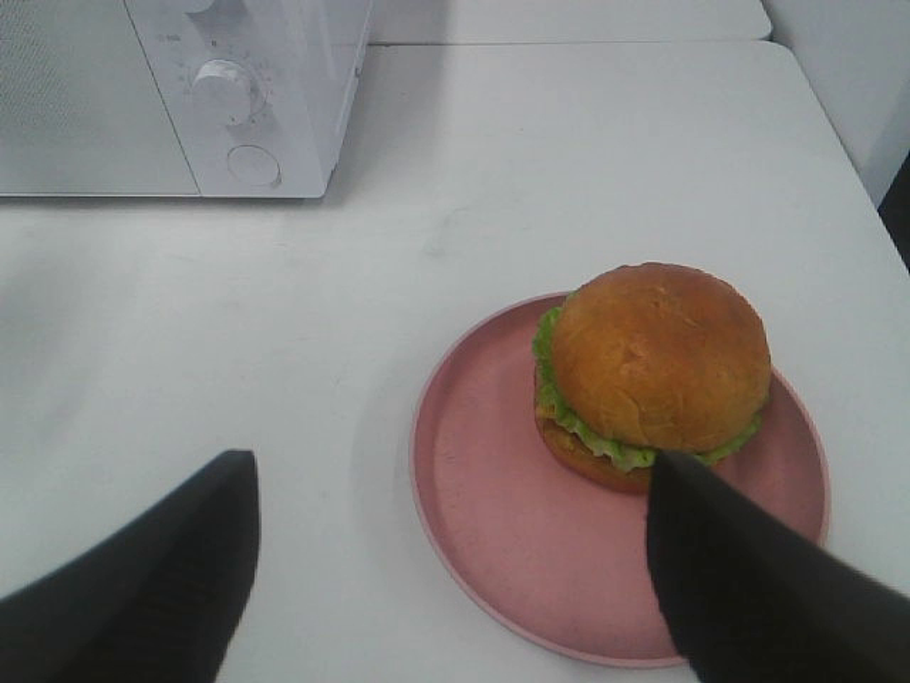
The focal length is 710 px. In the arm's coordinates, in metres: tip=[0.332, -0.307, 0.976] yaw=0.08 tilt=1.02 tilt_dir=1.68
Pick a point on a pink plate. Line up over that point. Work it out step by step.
Pink plate: pixel (484, 485)
Where the gripper would land: below the picture
Offset right in the picture ~ 0.012 m
Offset up in the picture ~ 0.108 m
Picture right, in the arm's axes = (cos(yaw), sin(yaw)) = (cos(0.08), sin(0.08)) = (0.997, 0.080)
Picture up, in the arm's axes = (-sin(yaw), cos(yaw)) = (-0.080, 0.997)
Move = offset right * picture right + offset up * picture up = 0.012 * (0.997, 0.080) + 0.108 * (-0.080, 0.997) = (0.003, 0.109) m
Goal = tip + move = (0.332, -0.307) + (0.003, 0.109) = (0.335, -0.198) m
Distance to move = sqrt(0.003**2 + 0.109**2) = 0.109 m
Already lined up (within 0.02 m)? 0.109 >= 0.02, so no
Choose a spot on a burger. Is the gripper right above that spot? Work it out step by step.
Burger: pixel (654, 363)
Where the gripper would land: below the picture
Offset right in the picture ~ 0.084 m
Offset up in the picture ~ 0.119 m
Picture right, in the arm's axes = (cos(yaw), sin(yaw)) = (cos(0.08), sin(0.08)) = (0.997, 0.080)
Picture up, in the arm's axes = (-sin(yaw), cos(yaw)) = (-0.080, 0.997)
Move = offset right * picture right + offset up * picture up = 0.084 * (0.997, 0.080) + 0.119 * (-0.080, 0.997) = (0.074, 0.125) m
Goal = tip + move = (0.332, -0.307) + (0.074, 0.125) = (0.406, -0.182) m
Distance to move = sqrt(0.074**2 + 0.125**2) = 0.145 m
Lined up (within 0.02 m)? 0.145 >= 0.02, so no
